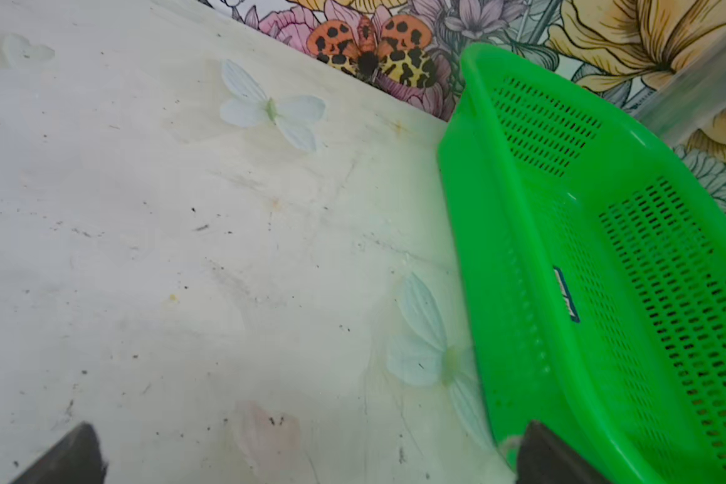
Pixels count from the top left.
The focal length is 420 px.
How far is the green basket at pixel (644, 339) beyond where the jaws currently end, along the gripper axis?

approximately 222 mm

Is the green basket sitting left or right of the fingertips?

right

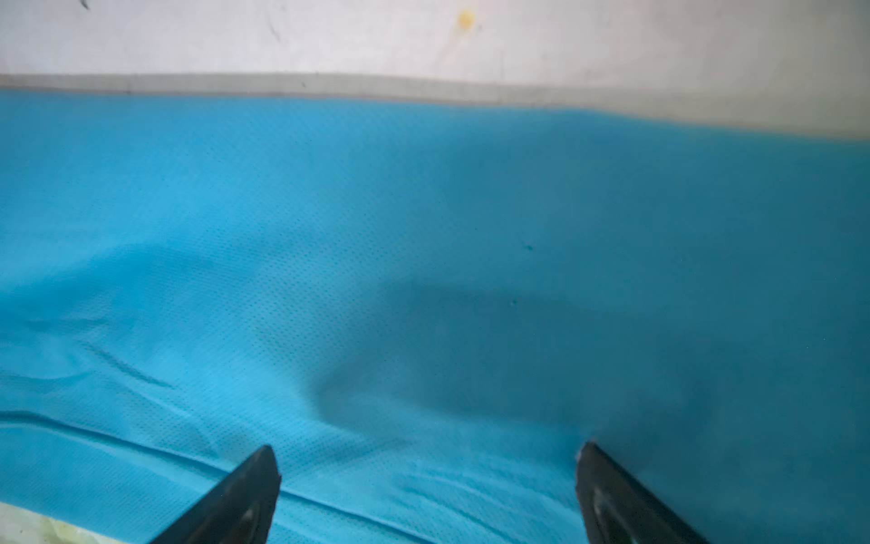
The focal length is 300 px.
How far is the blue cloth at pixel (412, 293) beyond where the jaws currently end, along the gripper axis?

approximately 23 mm

